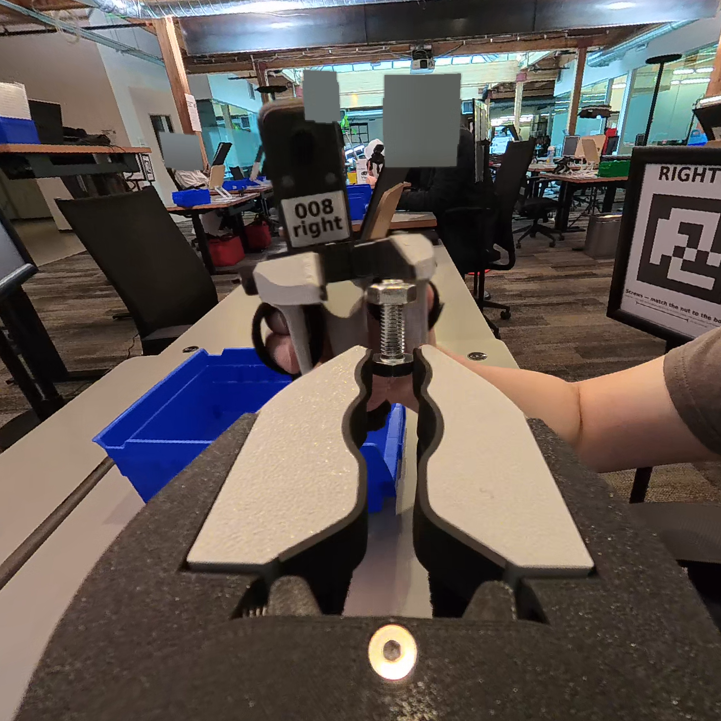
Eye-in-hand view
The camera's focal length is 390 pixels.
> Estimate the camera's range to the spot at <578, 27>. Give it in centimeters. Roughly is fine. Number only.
486
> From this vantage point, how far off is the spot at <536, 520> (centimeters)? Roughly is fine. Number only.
7
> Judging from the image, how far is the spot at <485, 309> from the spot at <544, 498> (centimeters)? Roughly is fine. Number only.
293
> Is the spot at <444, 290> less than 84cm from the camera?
no
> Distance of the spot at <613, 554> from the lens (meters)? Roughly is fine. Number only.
0.06
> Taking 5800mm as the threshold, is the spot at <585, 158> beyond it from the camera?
no
